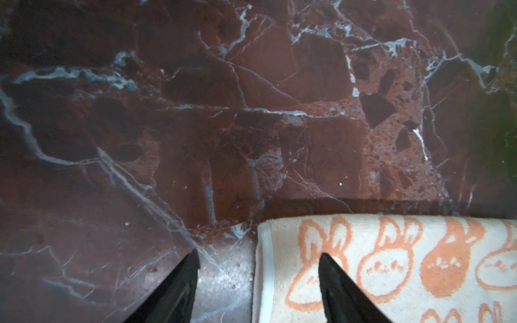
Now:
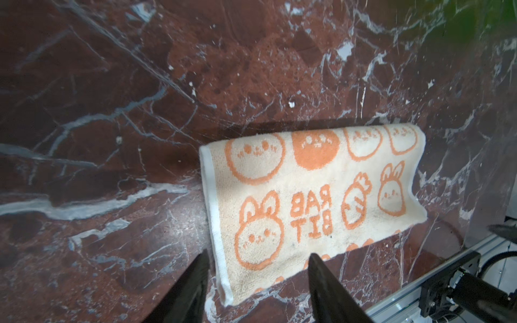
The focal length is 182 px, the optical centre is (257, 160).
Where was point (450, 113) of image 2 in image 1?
out of view
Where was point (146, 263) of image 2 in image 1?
out of view
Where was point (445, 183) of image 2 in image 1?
out of view
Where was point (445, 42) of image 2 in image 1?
out of view
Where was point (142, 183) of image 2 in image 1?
out of view
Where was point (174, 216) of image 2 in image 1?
out of view
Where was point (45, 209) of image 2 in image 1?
out of view
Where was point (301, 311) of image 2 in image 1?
out of view
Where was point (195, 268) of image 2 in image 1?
on the gripper
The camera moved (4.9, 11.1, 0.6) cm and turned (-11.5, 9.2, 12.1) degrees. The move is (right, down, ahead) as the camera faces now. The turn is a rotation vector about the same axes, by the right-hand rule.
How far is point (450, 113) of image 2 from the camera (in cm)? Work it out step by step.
Match in image 1: out of view, so can't triangulate
Depth by eye ~ 27.3 cm
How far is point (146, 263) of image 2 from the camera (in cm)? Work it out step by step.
Match in image 1: out of view, so can't triangulate
Depth by eye ~ 14.5 cm
